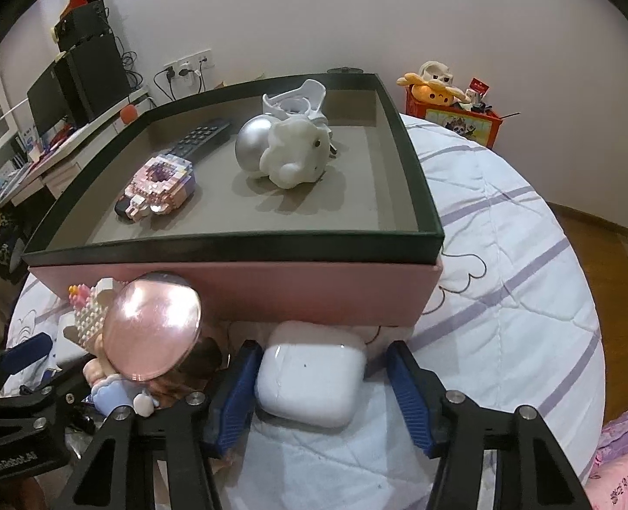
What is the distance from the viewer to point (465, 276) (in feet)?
0.43

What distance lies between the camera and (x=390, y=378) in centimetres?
10.1

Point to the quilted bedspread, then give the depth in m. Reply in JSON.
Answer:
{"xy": [522, 295], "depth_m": 0.117}

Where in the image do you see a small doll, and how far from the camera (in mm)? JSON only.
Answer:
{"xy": [115, 394], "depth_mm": 78}

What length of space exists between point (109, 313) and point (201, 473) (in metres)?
0.08

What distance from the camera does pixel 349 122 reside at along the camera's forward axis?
9.93 inches

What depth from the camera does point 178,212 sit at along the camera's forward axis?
188 millimetres

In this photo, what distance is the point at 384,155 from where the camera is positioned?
0.617 ft

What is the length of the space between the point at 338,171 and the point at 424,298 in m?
0.13

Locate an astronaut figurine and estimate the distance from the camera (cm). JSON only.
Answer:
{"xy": [284, 152], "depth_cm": 15.9}

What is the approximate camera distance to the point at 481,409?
59 mm

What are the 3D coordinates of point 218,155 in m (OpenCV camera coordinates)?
(-0.093, -0.098, 0.237)

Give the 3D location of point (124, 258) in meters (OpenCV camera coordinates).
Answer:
(-0.087, -0.001, 0.101)

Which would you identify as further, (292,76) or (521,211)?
(292,76)

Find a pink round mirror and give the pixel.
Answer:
(151, 329)

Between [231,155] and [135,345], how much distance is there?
0.659ft

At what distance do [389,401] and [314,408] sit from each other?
0.109 ft

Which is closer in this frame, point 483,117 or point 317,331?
point 317,331

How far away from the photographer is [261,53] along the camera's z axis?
2.696ft

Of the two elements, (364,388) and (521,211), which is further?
(521,211)

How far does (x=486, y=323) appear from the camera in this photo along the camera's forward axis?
112mm

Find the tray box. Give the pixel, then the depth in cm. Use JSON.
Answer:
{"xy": [249, 286], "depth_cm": 10.5}
